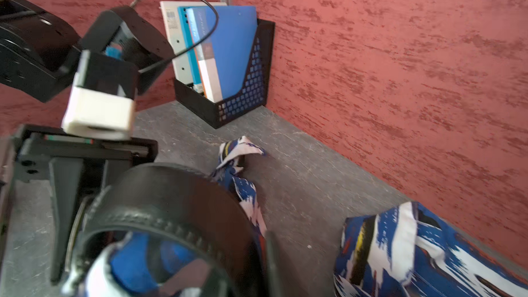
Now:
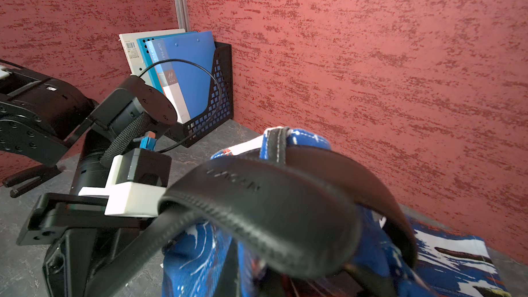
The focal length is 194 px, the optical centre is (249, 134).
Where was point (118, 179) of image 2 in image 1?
moved
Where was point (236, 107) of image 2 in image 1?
[270, 93]
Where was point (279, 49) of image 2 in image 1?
[333, 29]
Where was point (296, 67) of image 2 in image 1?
[351, 52]
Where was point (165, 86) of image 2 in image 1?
[201, 60]
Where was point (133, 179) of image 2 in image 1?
moved
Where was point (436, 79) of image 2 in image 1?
out of view
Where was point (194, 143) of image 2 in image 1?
[223, 125]
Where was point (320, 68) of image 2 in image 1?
[384, 54]
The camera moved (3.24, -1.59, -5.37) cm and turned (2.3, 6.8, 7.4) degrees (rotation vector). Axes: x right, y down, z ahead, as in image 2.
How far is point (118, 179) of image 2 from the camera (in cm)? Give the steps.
Match in image 1: it moved, so can't triangulate
Depth by eye ≈ 14.7 cm
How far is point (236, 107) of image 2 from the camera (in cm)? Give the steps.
Match in image 1: (270, 93)
Lens distortion: small
Without the rotation = (270, 93) rotated by (-2.3, -6.8, -7.4) degrees = (242, 100)
Disparity in y = 100 - 107 = -7 px, too small to triangulate
Depth by eye ≈ 81.9 cm
